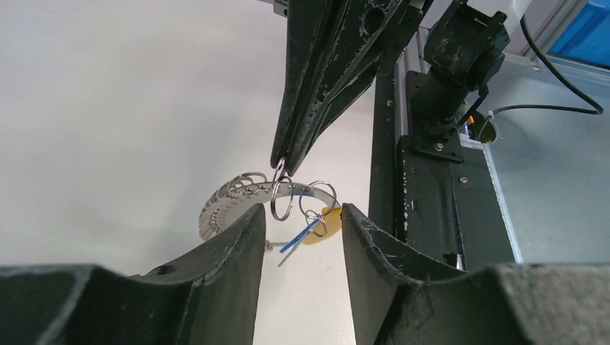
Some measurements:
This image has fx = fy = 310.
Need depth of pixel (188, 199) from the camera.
Approximately 30.9 centimeters.

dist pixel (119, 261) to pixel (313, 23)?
Approximately 25.0 centimeters.

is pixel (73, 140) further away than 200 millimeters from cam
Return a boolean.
True

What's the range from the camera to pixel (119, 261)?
Approximately 26.0 centimeters.

